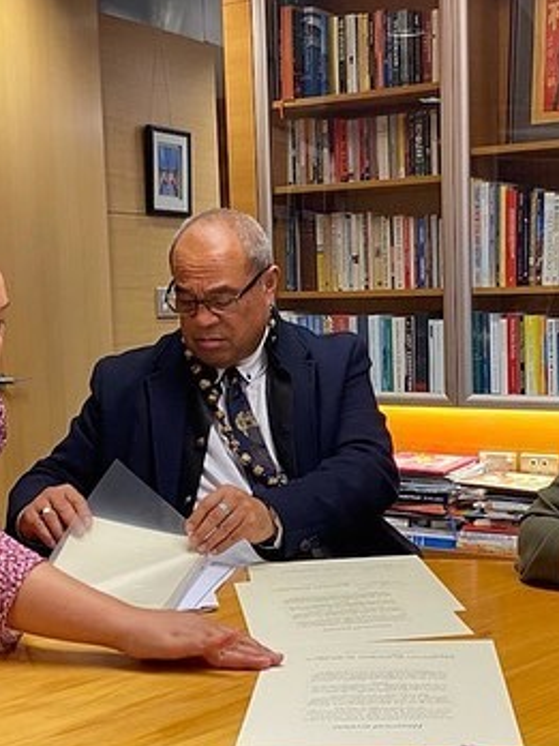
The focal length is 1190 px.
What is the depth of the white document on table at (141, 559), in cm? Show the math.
Edge pixels: (59, 548), (220, 583)
Actual size ≈ 22.8 cm
Apparent size = sqrt((220 - 59)^2 + (583 - 548)^2) = 165 px
Depth = focal length * actual size / apparent size = 1190 * 22.8 / 165 = 164.4 cm
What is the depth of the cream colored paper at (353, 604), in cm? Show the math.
Edge pixels: (241, 611), (450, 591)
Actual size ≈ 28.4 cm
Apparent size = sqrt((450 - 241)^2 + (611 - 591)^2) = 210 px
Depth = focal length * actual size / apparent size = 1190 * 28.4 / 210 = 160.9 cm
